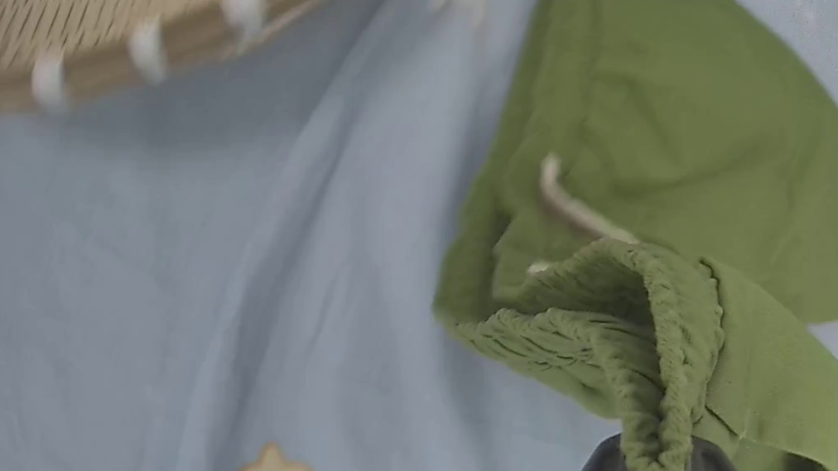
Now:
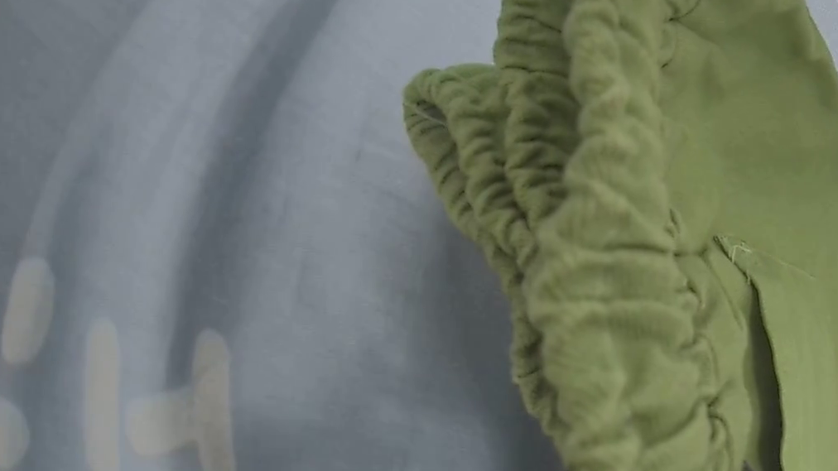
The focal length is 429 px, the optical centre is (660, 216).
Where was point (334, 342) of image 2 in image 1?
[517, 7]
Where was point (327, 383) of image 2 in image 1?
[511, 18]
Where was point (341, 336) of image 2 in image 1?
[519, 6]
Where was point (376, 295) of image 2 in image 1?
out of view
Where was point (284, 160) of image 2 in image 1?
out of view
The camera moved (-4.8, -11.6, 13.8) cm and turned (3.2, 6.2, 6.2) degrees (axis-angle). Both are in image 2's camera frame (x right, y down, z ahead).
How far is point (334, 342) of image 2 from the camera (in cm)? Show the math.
In image 1: (517, 7)
Lens distortion: too large to triangulate
Depth by eye ~ 6.9 cm
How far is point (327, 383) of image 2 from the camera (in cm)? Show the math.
In image 1: (511, 18)
Lens distortion: too large to triangulate
Depth by eye ~ 6.7 cm
